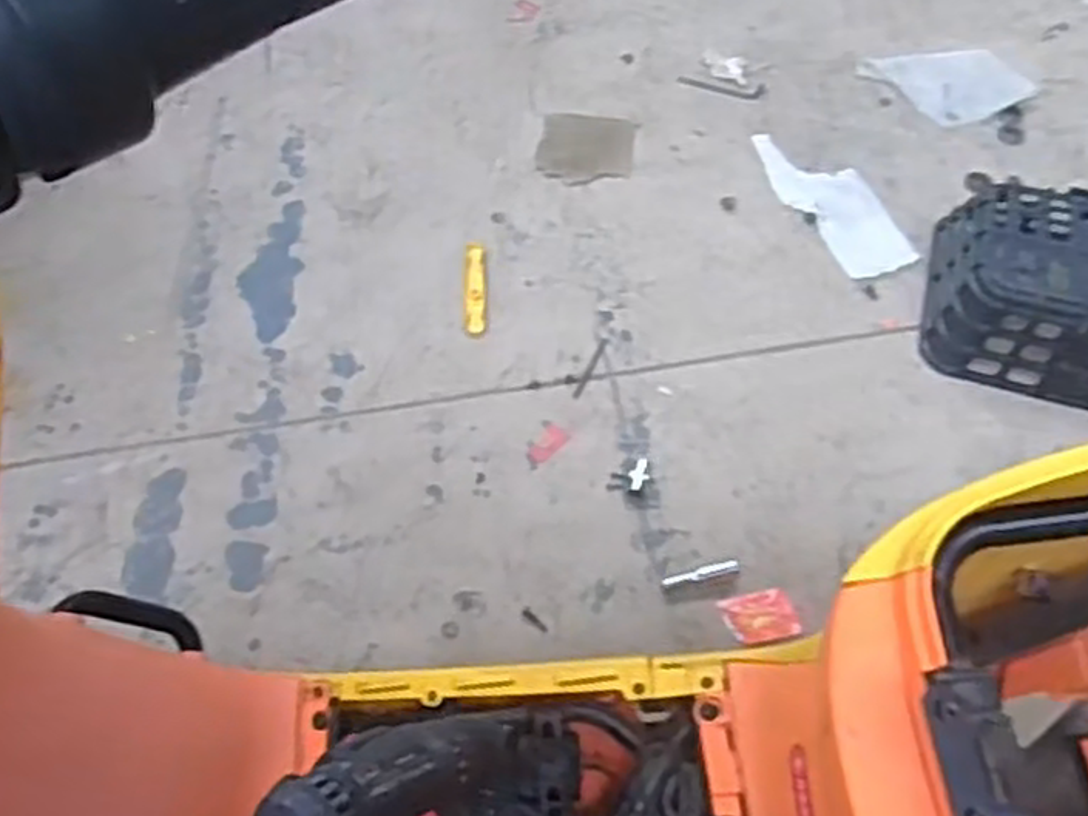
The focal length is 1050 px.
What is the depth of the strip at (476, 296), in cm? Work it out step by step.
Opposite edges: (475, 244), (475, 336)
Physical span ≈ 11.7 cm
Apparent span = 336 - 244 = 92 px
Distance = focal length × physical span / apparent span = 1050 × 11.7 / 92 = 133.5 cm
